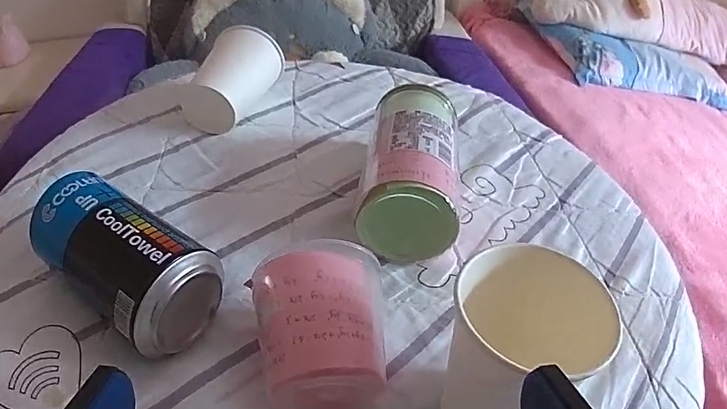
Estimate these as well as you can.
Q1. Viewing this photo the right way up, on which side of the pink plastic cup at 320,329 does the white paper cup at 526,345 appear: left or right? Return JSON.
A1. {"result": "right"}

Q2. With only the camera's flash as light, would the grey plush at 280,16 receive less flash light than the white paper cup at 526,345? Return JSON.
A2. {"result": "yes"}

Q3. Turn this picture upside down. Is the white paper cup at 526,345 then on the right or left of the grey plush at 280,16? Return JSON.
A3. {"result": "left"}

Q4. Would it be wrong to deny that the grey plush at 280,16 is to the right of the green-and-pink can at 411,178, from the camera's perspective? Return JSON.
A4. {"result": "no"}

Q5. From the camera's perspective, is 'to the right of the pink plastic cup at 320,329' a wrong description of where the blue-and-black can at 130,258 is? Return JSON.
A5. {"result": "yes"}

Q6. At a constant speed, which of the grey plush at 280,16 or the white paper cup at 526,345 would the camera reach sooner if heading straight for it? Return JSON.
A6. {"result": "the white paper cup"}

